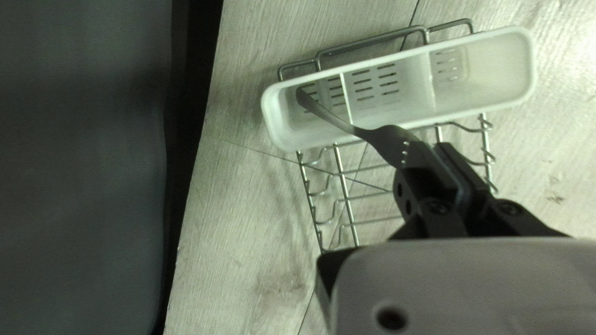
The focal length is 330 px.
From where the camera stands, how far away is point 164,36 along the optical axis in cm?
31.2

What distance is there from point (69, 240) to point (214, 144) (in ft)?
0.466

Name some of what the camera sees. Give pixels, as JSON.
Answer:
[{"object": "white cutlery caddy", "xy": [484, 69]}, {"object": "black fork", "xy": [372, 134]}]

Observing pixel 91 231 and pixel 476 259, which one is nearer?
pixel 476 259

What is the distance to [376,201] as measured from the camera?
1.058ft

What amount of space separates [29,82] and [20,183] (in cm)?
6.0

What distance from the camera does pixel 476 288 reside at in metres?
0.070

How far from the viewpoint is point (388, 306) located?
69mm

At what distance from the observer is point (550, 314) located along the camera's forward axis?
0.213ft

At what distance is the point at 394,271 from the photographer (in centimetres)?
7.4

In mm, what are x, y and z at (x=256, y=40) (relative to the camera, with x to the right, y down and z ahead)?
(-34, -111, 293)

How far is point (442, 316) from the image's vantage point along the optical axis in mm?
65

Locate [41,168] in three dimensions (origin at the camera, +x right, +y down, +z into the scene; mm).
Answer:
(-162, 1, 212)

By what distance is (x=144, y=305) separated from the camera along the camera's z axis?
1.218 feet

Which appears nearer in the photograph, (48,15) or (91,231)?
(48,15)

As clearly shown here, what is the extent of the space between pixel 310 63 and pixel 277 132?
100 millimetres

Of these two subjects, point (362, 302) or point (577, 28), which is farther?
point (577, 28)

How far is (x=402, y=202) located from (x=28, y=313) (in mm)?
244
